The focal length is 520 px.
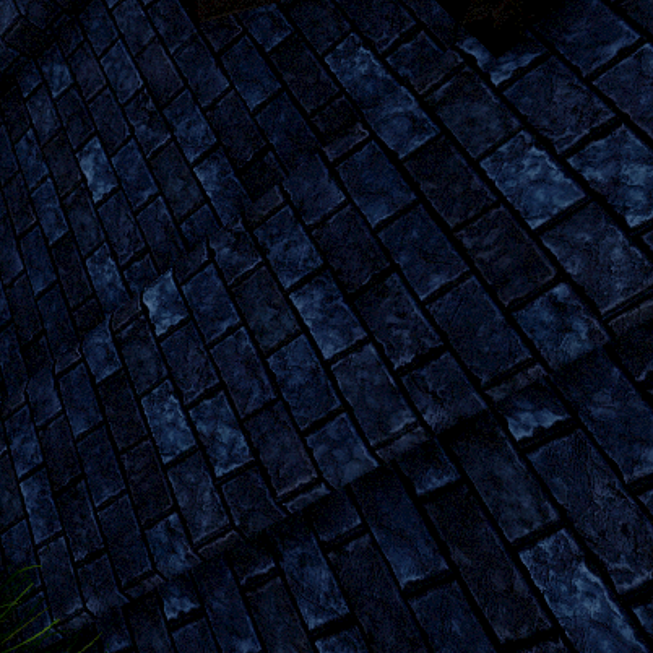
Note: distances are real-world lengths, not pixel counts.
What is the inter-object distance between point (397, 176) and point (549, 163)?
1.46 ft

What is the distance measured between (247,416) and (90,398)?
755 millimetres

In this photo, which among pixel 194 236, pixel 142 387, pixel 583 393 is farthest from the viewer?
pixel 194 236

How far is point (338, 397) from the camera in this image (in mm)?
1731

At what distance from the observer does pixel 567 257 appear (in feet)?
5.04

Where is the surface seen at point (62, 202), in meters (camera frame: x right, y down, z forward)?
(-1.42, -0.67, 2.58)

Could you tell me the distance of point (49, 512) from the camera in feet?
6.96

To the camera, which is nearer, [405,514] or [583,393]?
[583,393]

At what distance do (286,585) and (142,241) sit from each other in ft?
5.12

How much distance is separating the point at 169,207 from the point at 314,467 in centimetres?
135

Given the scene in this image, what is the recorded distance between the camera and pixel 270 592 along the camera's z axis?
198 cm

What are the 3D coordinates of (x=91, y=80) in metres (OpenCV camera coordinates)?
(-1.29, -1.35, 2.60)

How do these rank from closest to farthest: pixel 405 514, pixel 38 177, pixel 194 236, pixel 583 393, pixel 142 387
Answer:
pixel 583 393, pixel 405 514, pixel 142 387, pixel 194 236, pixel 38 177

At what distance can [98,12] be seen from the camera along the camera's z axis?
104 inches

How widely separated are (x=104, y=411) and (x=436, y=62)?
181 cm

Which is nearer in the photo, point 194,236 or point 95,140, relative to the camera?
point 194,236

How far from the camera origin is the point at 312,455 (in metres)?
1.74

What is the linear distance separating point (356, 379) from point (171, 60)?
1.86 m

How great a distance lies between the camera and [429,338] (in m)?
1.65

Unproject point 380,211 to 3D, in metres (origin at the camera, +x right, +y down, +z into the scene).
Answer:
(0.17, -0.39, 1.73)

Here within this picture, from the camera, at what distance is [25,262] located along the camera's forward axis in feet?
8.65

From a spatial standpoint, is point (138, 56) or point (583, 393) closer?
point (583, 393)

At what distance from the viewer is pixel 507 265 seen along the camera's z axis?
1.59m
